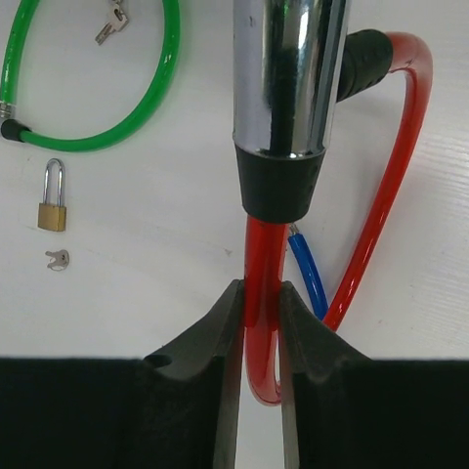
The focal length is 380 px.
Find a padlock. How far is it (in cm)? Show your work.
Position in the image: (51, 215)
Endpoints: (52, 159), (52, 231)
Apparent size = 231 − 159 = 72 px
Actual size ≈ 7.3 cm
Depth = focal length × actual size / apparent size = 380 × 7.3 / 72 = 38.5 cm
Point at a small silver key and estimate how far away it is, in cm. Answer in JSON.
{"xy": [116, 17], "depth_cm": 33.3}
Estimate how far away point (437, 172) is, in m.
0.256
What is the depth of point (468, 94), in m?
0.243
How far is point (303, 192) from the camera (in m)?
0.096
